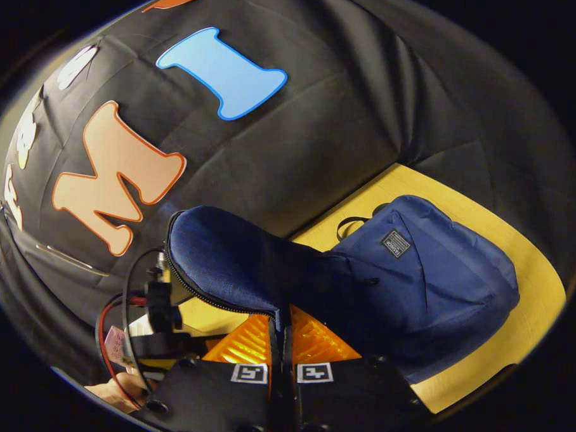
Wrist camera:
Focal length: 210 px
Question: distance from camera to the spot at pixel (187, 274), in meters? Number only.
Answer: 0.117

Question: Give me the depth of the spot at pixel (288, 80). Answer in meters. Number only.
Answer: 0.317

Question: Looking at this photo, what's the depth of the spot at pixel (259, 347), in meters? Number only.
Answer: 0.086

